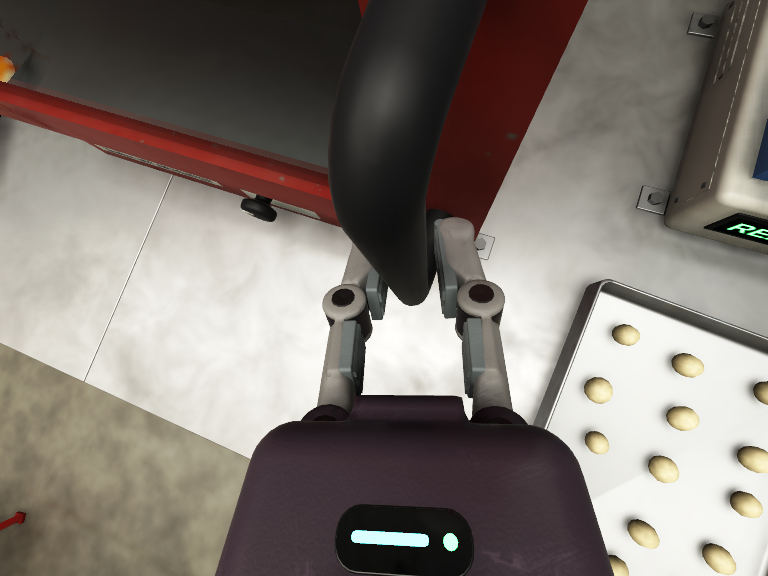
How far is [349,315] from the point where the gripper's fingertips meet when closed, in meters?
0.04

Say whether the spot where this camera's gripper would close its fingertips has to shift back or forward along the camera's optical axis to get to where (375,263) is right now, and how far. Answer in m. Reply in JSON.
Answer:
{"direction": "back", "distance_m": 0.054}

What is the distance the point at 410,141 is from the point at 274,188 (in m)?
0.20

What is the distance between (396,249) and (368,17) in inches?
1.14

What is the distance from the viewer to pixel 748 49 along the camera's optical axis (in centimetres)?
27.4

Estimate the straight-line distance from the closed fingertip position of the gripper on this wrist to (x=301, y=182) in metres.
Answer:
0.12

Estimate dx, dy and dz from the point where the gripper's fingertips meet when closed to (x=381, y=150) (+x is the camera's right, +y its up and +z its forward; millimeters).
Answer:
(-10, 5, -81)

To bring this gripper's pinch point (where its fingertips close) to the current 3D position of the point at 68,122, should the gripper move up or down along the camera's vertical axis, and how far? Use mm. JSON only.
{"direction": "up", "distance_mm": 105}

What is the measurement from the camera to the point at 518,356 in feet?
1.04

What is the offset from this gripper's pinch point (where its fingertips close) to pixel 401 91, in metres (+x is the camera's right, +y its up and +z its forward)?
(-0.008, 0.010, -0.083)

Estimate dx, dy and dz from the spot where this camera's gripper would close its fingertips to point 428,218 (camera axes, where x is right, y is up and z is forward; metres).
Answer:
(0.011, 0.021, 0.039)

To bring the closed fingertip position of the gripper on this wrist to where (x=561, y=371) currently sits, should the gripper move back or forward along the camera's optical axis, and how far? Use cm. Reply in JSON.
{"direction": "forward", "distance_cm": 17.2}

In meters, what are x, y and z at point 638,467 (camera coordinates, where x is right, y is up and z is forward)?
(0.217, -0.153, 0.289)

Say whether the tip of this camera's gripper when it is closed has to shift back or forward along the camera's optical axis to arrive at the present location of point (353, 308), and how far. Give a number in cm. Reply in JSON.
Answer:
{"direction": "back", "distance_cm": 2.5}

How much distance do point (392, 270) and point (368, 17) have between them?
4.1 cm

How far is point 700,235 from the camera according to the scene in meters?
0.30

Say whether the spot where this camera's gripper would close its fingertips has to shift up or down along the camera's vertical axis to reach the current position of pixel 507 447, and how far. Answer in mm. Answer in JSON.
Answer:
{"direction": "down", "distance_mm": 36}

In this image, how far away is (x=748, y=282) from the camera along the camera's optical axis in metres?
0.30

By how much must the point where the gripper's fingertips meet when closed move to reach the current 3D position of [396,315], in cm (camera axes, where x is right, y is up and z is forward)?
(0.2, -3.8, 21.9)

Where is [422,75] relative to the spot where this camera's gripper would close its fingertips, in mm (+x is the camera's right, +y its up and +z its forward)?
(-6, 12, -83)
